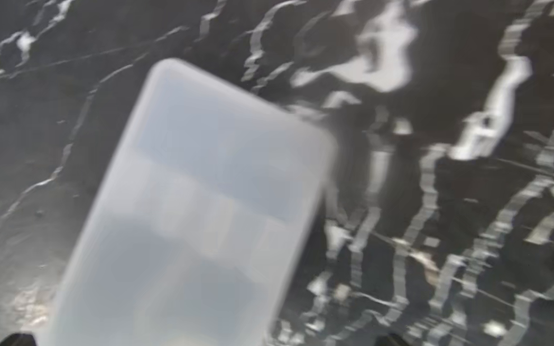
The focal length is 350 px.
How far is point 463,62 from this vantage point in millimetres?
170

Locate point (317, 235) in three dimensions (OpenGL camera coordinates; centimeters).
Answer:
(1.5, -2.3, -15.1)

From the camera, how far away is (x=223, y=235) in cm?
14.0

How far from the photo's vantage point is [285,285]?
146 millimetres

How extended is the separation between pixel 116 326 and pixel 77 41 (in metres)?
0.105

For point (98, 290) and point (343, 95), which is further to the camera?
point (343, 95)

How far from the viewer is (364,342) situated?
155 mm

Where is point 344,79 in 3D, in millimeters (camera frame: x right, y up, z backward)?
(27, 37, -156)

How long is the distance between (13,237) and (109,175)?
0.138 feet

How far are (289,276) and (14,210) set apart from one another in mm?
110

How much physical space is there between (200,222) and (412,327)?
0.095 meters

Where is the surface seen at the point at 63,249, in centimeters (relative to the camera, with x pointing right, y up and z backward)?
(-8.2, -2.7, -12.4)

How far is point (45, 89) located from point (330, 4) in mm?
122

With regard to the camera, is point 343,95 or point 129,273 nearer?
point 129,273

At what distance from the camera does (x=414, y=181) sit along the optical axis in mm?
163

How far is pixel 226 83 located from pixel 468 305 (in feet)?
0.430

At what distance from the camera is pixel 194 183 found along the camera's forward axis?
0.137m

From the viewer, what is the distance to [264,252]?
0.144 metres

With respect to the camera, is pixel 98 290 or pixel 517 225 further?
pixel 517 225

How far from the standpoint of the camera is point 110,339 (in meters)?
0.128

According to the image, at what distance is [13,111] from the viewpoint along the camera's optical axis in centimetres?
11.9
